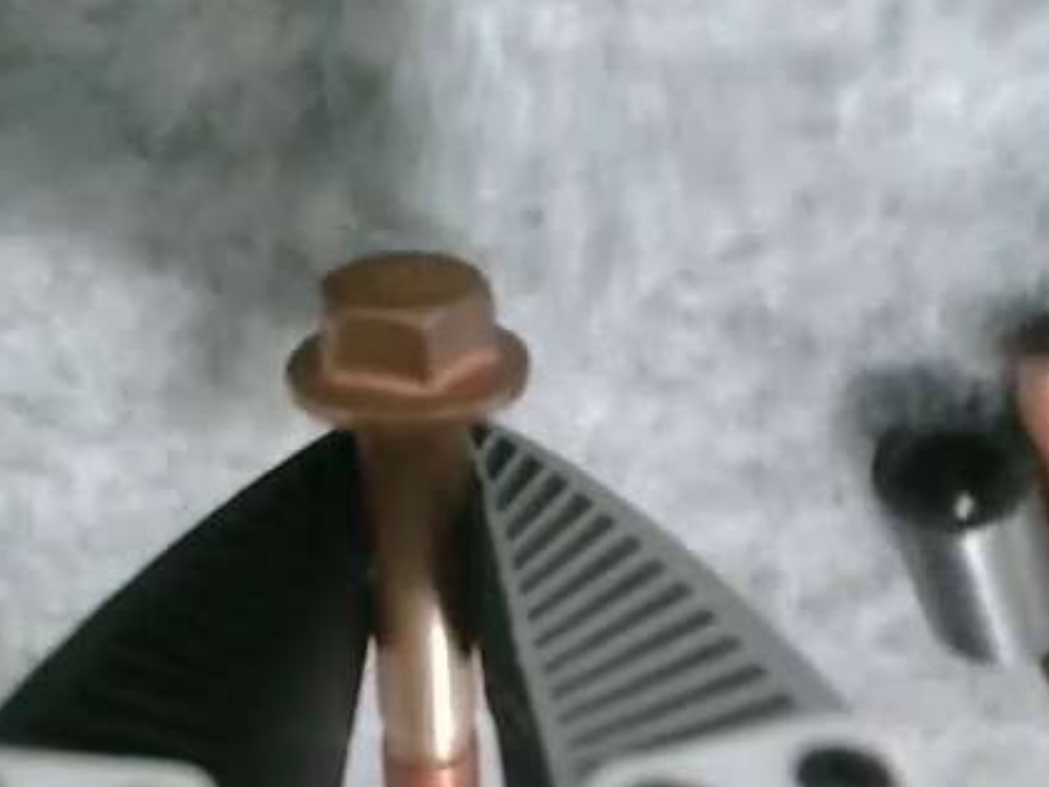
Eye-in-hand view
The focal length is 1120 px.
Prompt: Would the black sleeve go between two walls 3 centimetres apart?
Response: yes

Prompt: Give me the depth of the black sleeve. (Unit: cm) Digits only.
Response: 13

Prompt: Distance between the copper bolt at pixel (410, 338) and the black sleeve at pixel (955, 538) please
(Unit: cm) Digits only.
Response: 7

